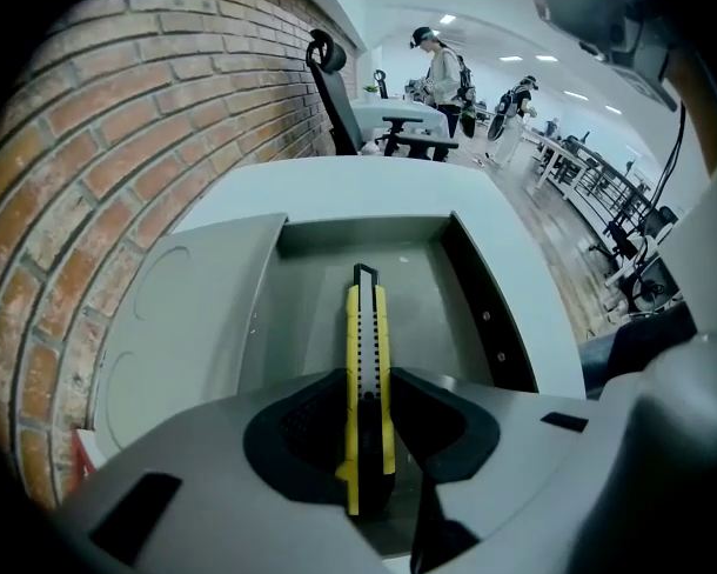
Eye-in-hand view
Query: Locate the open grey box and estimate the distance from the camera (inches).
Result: (484, 307), 4.7 inches
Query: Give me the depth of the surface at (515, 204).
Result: 60.2 inches
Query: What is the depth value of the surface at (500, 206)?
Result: 8.7 inches
